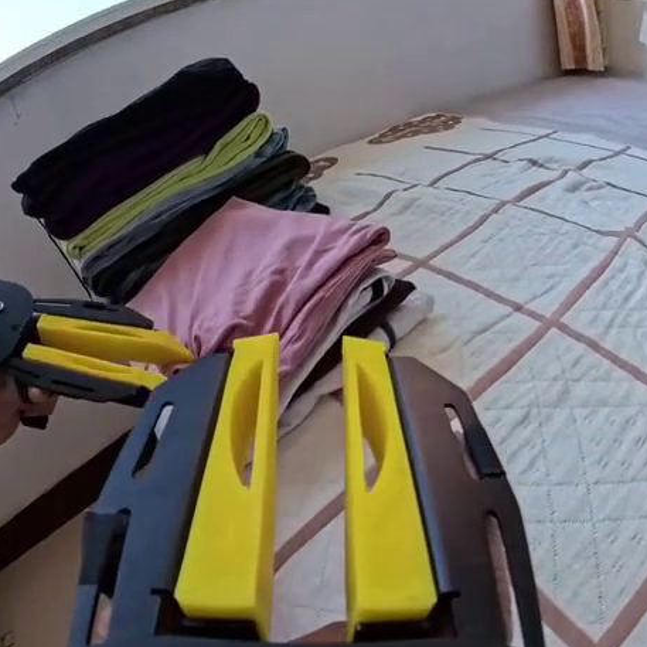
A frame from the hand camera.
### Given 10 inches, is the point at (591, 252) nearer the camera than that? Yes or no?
no

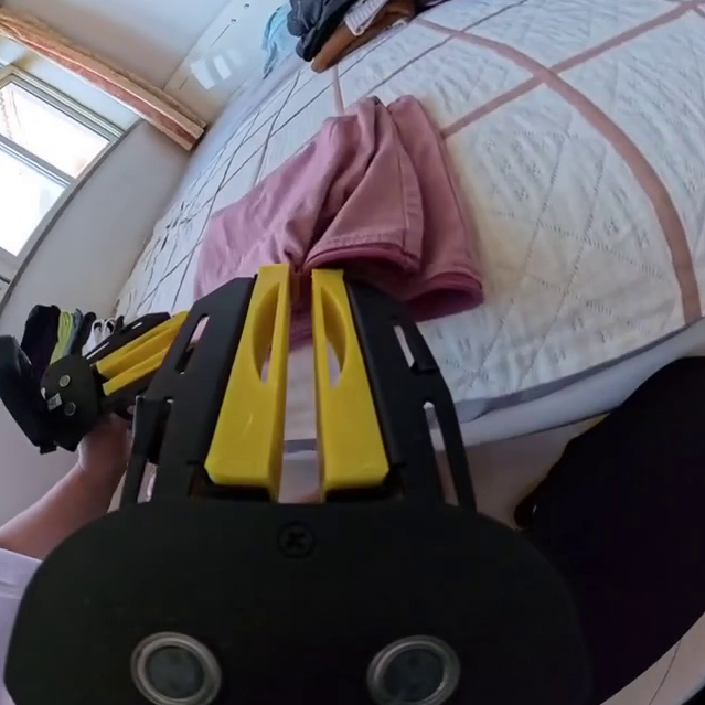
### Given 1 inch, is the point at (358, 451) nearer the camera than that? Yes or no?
no

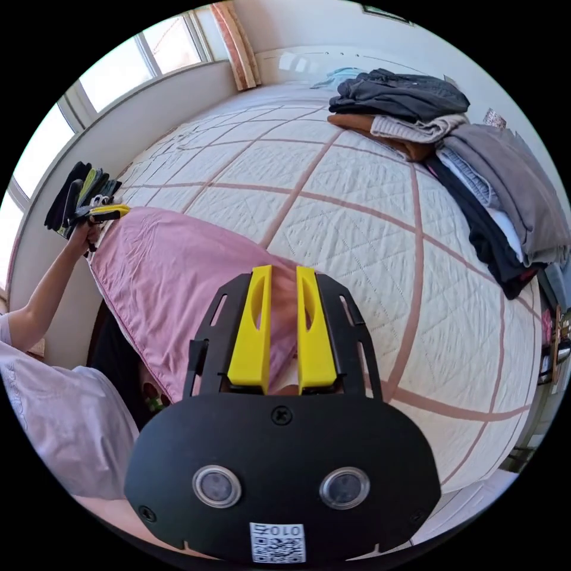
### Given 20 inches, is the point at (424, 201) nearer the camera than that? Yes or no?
yes

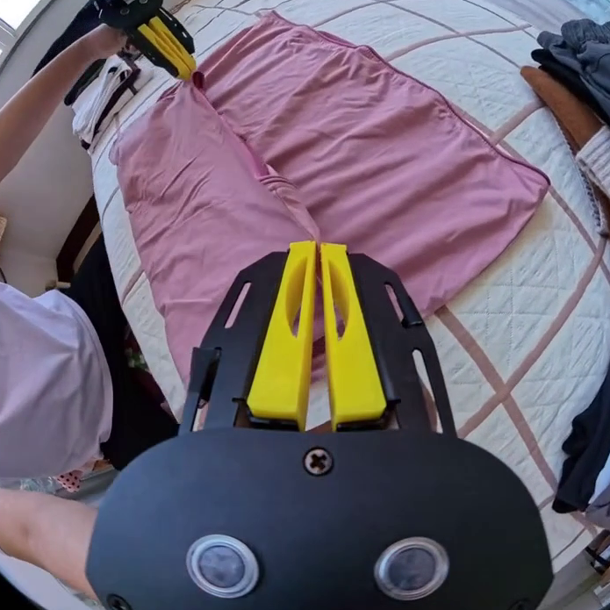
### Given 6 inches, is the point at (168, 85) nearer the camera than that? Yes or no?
no

